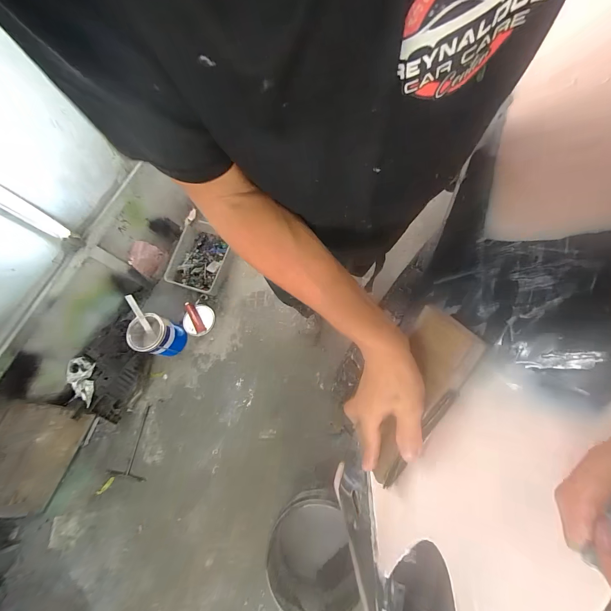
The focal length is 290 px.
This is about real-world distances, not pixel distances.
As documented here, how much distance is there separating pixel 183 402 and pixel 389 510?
1299mm

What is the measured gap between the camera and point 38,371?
123.4 centimetres

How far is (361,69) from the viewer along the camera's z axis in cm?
18.0

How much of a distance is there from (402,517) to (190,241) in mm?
1631

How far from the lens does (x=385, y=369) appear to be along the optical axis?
28.8 cm

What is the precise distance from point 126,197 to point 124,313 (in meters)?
0.573

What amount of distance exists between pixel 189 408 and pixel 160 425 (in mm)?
138

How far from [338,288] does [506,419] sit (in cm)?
18.9

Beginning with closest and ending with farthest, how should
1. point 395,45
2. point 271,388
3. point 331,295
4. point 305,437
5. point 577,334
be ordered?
point 395,45 < point 577,334 < point 331,295 < point 305,437 < point 271,388

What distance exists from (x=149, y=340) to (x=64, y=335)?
33.0cm

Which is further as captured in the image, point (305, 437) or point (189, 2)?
point (305, 437)

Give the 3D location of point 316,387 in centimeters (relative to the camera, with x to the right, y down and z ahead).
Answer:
(5.1, 38.6, 136.0)

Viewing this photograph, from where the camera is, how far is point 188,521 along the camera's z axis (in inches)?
48.36

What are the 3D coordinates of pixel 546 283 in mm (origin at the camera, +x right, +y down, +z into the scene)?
(211, -19, 253)

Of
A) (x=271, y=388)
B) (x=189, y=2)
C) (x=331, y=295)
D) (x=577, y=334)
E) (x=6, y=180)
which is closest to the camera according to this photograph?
(x=189, y=2)

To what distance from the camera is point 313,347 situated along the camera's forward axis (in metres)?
1.442

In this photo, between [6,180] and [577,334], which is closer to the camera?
[577,334]

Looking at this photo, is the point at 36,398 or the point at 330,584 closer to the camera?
the point at 330,584

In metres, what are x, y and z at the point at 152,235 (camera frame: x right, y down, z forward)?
(-0.834, -0.380, 1.574)

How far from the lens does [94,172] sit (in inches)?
45.38

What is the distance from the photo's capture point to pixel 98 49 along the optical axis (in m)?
0.161

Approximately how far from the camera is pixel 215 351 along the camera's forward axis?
1.475m

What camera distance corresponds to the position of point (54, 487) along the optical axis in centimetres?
130.4
